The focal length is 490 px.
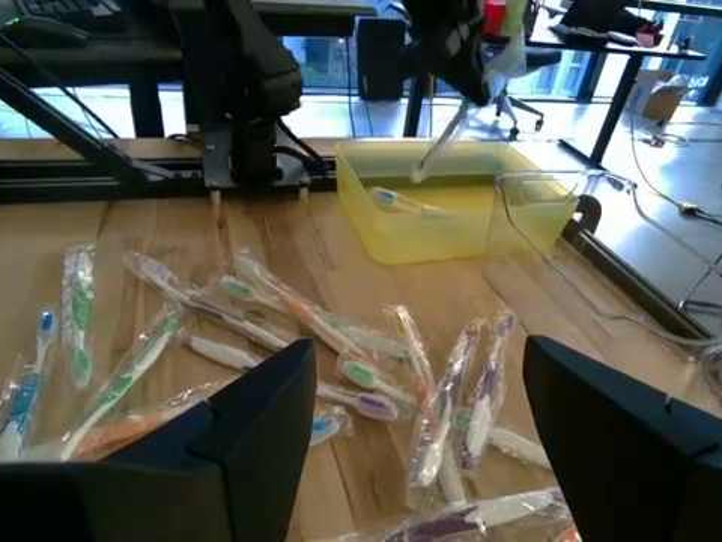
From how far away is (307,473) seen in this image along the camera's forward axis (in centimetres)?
31.6

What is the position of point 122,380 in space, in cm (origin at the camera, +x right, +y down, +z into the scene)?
(-16.9, 7.7, 35.2)

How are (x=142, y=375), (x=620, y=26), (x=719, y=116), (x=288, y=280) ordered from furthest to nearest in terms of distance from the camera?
1. (x=719, y=116)
2. (x=620, y=26)
3. (x=288, y=280)
4. (x=142, y=375)

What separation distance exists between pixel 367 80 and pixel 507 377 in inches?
134.16

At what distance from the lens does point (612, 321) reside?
0.482 metres

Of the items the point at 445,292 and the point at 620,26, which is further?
the point at 620,26

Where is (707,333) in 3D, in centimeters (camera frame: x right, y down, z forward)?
(33.8, 6.1, 45.6)

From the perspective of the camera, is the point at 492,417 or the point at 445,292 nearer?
the point at 492,417

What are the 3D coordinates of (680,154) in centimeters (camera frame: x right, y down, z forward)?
(233.9, -85.3, 343.0)

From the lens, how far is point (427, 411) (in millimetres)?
342

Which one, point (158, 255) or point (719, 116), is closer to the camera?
point (158, 255)

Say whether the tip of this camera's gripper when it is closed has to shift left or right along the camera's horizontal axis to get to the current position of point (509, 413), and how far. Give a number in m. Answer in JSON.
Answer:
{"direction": "right", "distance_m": 0.099}

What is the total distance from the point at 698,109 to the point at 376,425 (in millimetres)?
5545

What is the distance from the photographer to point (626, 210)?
2.606m

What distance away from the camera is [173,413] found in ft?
1.117

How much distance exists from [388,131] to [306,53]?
0.930 meters

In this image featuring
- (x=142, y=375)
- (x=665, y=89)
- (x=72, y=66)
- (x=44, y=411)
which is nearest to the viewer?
(x=44, y=411)

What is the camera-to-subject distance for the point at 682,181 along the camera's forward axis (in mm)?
3002

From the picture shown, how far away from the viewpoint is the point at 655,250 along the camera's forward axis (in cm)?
227.4

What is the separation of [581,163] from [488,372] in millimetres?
3163

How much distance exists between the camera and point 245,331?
1.344 ft

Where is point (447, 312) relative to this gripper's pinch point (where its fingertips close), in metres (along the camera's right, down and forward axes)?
(0.068, 0.021, 0.357)

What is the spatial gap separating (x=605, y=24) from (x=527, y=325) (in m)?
2.754

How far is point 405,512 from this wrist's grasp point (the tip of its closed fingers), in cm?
23.3

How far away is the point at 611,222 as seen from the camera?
97.33 inches

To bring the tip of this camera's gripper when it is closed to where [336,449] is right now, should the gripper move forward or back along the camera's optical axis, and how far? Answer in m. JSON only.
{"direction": "forward", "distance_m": 0.224}

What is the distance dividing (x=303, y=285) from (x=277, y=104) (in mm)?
214
